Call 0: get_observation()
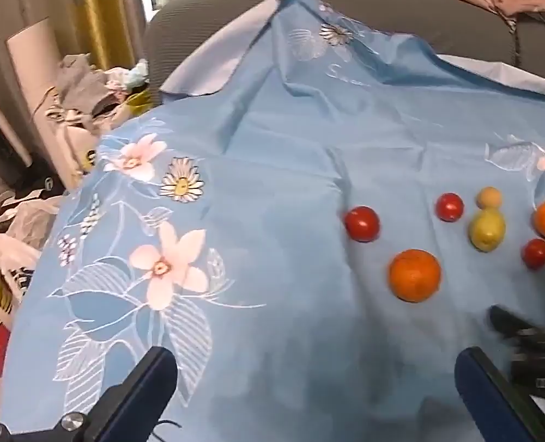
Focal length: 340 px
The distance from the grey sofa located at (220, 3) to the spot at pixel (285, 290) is 22.4 inches.
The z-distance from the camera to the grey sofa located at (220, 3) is 21.4 inches.
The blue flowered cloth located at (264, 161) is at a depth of 14.3 inches.
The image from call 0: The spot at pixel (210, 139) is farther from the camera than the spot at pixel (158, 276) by 5.5 inches.
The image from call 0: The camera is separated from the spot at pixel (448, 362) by 7.7 inches.
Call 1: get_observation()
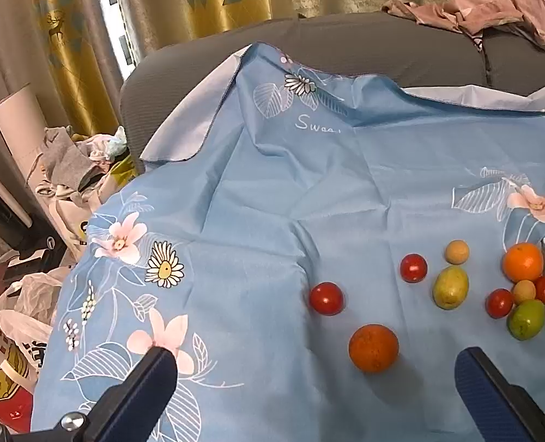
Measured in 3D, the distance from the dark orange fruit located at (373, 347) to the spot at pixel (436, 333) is 3.0 inches.
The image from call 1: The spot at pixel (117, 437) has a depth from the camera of 2.6 inches.
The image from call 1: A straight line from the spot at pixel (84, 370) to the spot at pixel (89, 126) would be 38.3 inches long.
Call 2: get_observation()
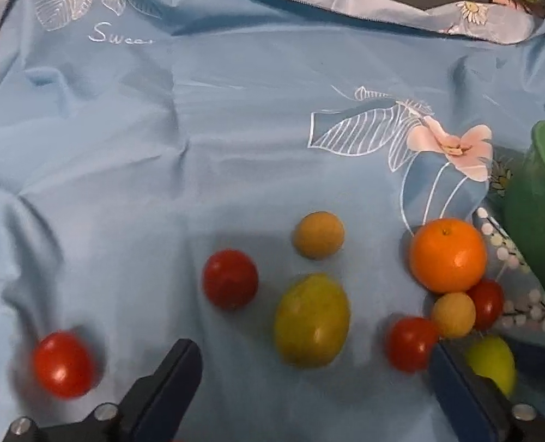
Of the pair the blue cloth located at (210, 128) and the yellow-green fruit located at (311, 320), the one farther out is the blue cloth.
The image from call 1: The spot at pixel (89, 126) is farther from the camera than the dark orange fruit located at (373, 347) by 30.5 inches.
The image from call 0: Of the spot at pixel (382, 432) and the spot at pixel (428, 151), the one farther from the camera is the spot at pixel (428, 151).
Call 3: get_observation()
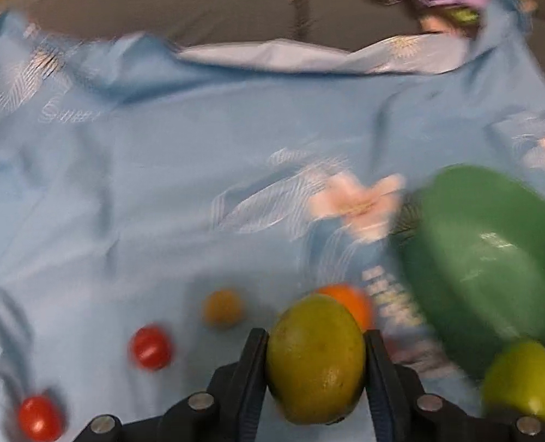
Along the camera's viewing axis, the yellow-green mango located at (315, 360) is 3.7 inches out.
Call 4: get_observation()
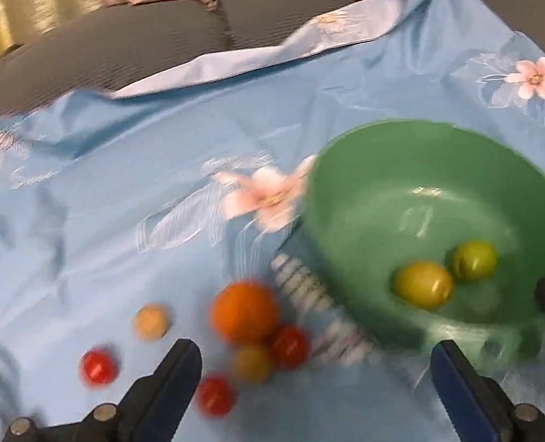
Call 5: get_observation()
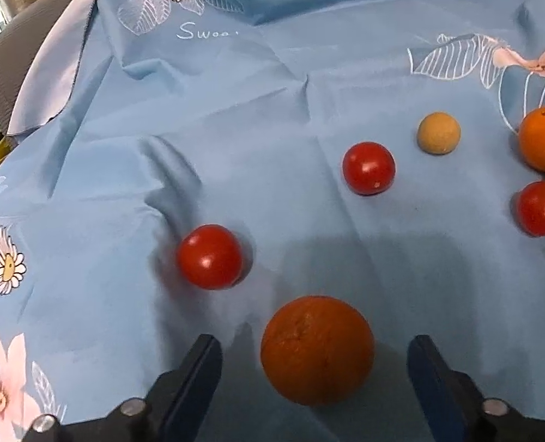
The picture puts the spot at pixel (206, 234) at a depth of 6.1 inches.
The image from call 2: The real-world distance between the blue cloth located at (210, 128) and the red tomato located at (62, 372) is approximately 6.4 inches.
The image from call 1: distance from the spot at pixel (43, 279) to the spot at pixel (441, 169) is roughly 29.2 inches
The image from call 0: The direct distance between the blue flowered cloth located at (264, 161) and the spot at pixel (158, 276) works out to 6.6 inches.
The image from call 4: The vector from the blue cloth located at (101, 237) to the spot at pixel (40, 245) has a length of 3.0 inches.
